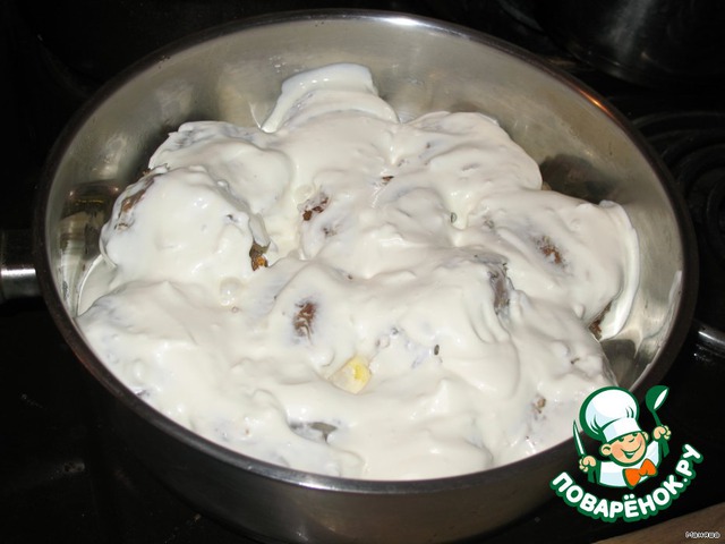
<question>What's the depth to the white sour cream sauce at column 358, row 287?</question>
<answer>47.7 cm.</answer>
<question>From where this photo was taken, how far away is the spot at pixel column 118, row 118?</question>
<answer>52.0 cm, roughly.</answer>
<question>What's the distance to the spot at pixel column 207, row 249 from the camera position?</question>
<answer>The depth is 48.2 cm.</answer>
